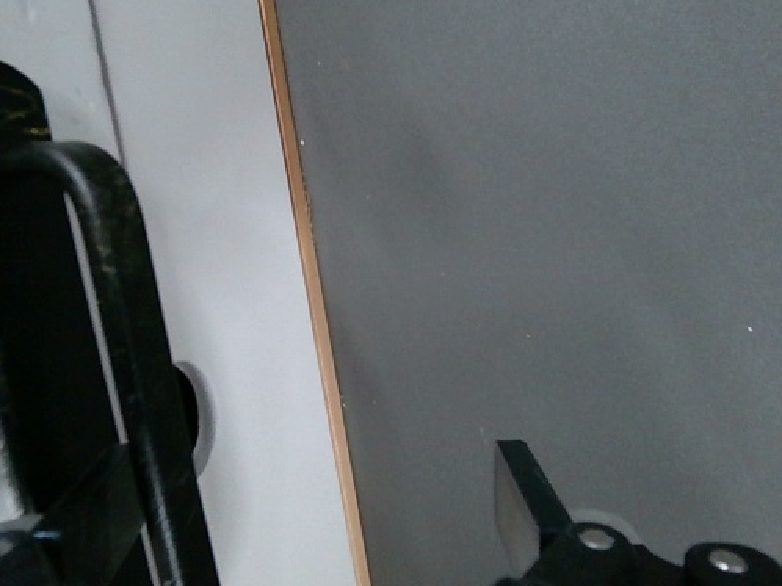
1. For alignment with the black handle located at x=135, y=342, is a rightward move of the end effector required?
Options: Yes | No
No
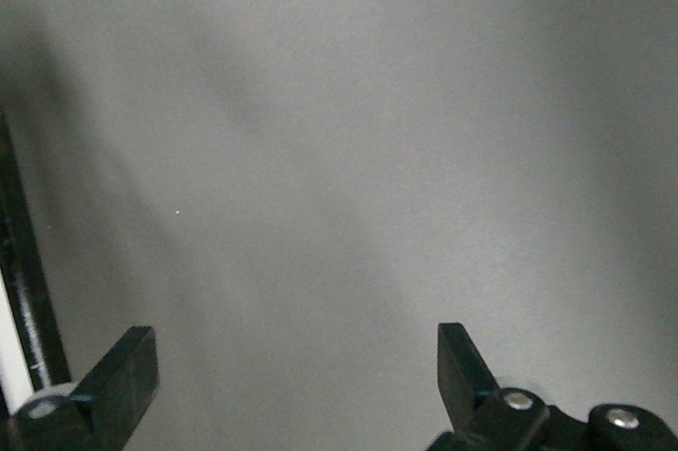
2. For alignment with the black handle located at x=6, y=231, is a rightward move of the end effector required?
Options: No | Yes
No
